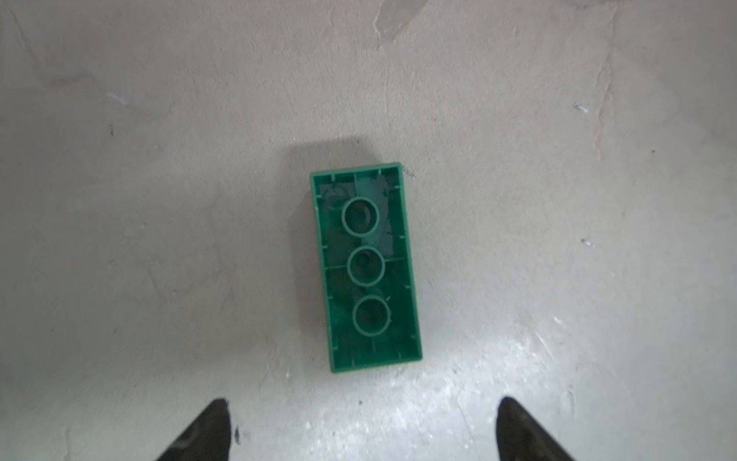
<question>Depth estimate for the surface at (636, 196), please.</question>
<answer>15.0 centimetres</answer>
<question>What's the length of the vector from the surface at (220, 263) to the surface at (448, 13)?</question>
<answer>13.3 centimetres</answer>
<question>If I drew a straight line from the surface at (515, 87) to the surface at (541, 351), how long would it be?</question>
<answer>10.4 centimetres</answer>
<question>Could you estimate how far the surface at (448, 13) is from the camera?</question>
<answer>14.1 centimetres</answer>
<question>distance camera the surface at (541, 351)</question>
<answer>14.9 centimetres</answer>
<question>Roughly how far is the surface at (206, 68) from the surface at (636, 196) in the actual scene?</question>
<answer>18.5 centimetres</answer>
